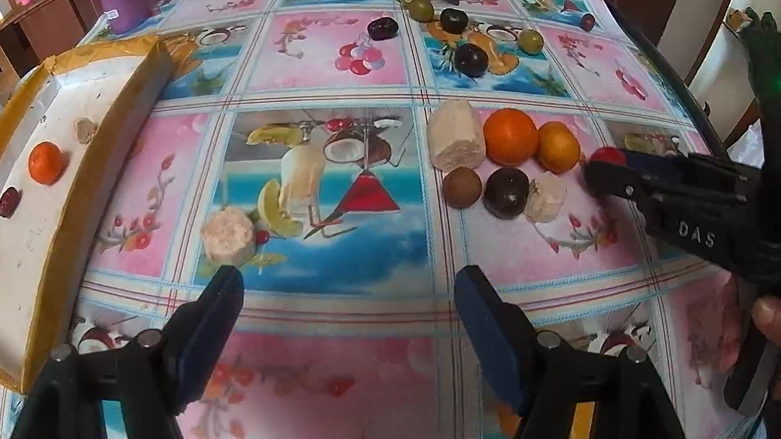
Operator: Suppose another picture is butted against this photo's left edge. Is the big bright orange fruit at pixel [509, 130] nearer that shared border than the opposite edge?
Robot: no
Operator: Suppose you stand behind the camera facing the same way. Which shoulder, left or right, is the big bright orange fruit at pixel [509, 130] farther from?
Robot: left
